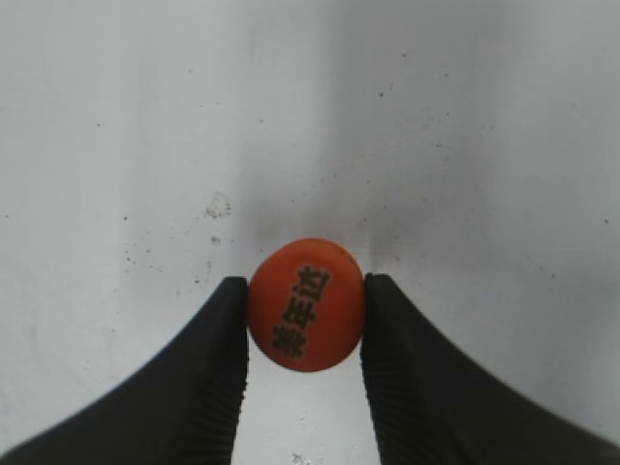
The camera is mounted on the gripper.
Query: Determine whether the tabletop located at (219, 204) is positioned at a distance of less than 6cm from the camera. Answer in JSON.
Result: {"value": false}
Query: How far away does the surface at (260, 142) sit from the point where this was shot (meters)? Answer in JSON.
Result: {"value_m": 0.140}
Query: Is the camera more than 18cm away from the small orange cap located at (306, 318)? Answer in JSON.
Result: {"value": false}
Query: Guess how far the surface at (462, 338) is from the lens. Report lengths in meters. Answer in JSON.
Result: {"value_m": 0.140}
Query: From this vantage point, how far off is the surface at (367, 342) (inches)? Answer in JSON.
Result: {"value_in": 4.3}
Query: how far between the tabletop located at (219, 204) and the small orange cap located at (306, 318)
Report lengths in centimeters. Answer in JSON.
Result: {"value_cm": 5.4}
